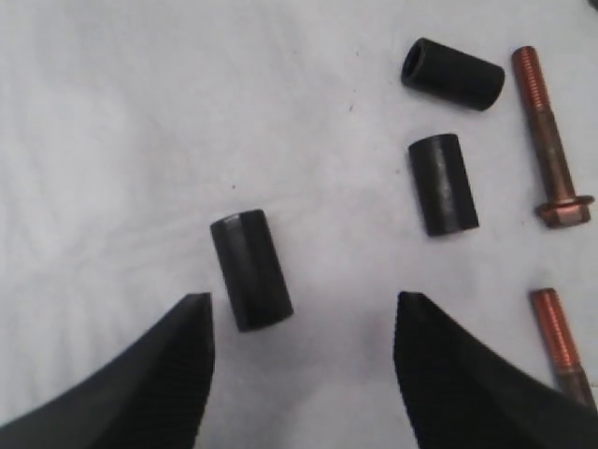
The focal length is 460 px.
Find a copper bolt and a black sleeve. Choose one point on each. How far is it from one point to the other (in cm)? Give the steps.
Copper bolt: pixel (549, 137), depth ≈ 17.1 cm
Black sleeve: pixel (249, 270), depth ≈ 13.2 cm
Offset across the image ≈ 11.5 cm
Depth offset = 17.1 − 13.2 = 3.9 cm
Total distance = √(offset across the image² + depth offset²) = √(11.5² + 3.9²) = 12.1 cm
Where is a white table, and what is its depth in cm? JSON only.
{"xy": [121, 122], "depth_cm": 14.2}
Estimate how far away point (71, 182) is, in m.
0.14
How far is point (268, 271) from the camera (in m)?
0.14
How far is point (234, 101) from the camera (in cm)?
15.2
